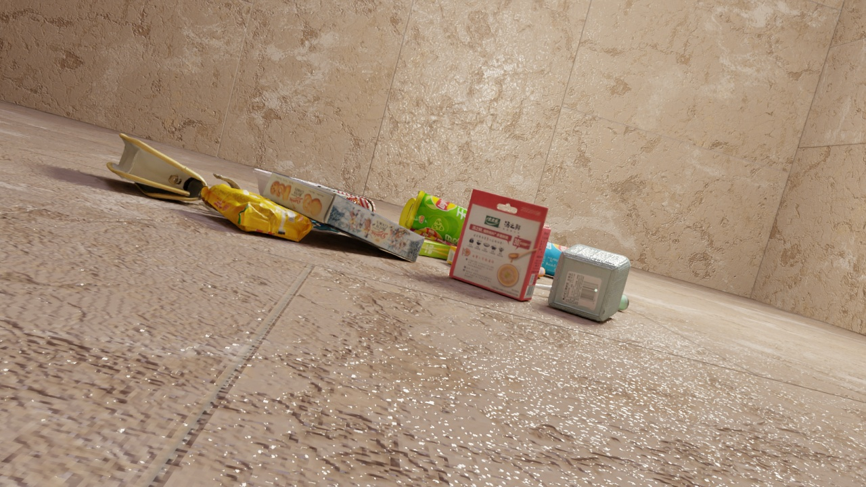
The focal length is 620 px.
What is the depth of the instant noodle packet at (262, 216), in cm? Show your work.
Edges: (201, 190), (305, 236)
Actual span ≈ 14.8 cm
Apparent span = √((305 - 201)² + (236 - 190)²) = 114 px
Distance from the camera = focal length × actual span / apparent span = 620 × 14.8 / 114 = 80.5 cm
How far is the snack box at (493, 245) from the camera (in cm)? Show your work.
Edges: (514, 199), (489, 290)
Actual span ≈ 12.8 cm
Apparent span = √((514 - 489)² + (290 - 199)²) = 94 px
Distance from the camera = focal length × actual span / apparent span = 620 × 12.8 / 94 = 84.4 cm
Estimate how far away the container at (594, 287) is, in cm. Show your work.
Edges: (550, 287), (624, 307)
Actual span ≈ 10.6 cm
Apparent span = √((624 - 550)² + (307 - 287)²) = 77 px
Distance from the camera = focal length × actual span / apparent span = 620 × 10.6 / 77 = 85.4 cm
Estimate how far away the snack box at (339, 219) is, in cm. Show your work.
Edges: (255, 175), (420, 248)
Actual span ≈ 26.8 cm
Apparent span = √((420 - 255)² + (248 - 175)²) = 180 px
Distance from the camera = focal length × actual span / apparent span = 620 × 26.8 / 180 = 92.3 cm
